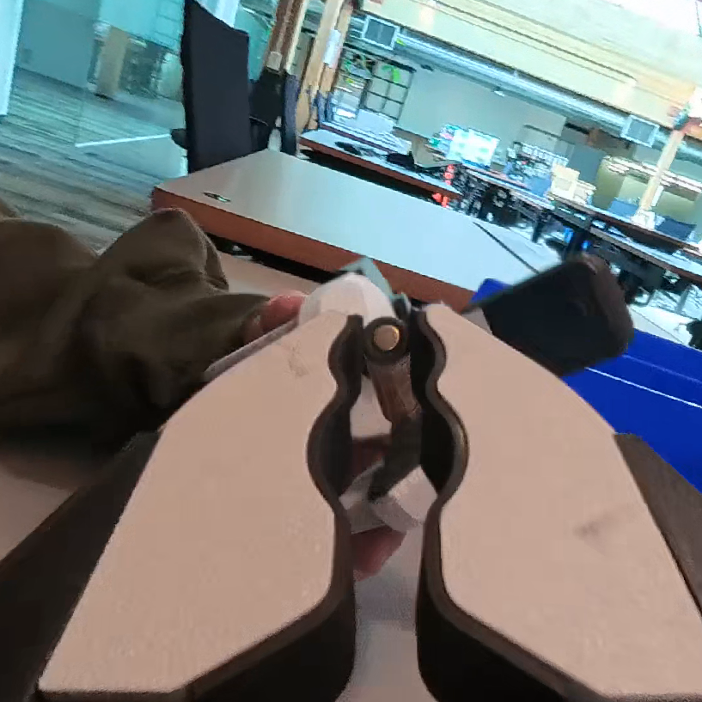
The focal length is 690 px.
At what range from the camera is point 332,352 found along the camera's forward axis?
0.113 m

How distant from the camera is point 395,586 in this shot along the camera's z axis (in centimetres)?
32.0

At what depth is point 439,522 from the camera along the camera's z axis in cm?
8.1

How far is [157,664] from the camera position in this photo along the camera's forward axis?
67mm

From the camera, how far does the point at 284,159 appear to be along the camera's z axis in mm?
1709

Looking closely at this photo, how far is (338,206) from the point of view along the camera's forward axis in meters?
1.194

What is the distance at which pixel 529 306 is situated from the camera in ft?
0.935
